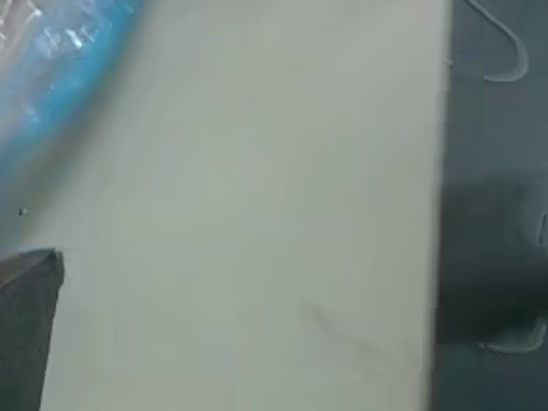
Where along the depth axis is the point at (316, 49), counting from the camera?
Around 29 cm.
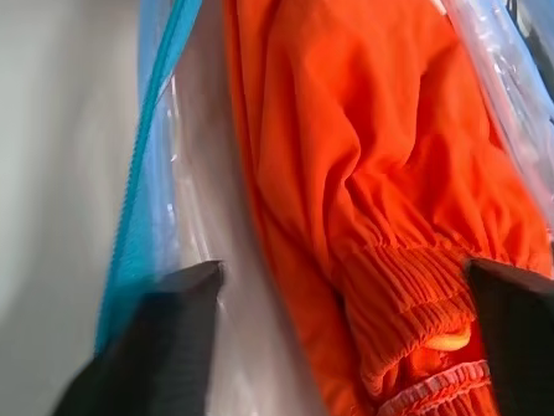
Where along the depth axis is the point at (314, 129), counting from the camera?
Around 12 cm.
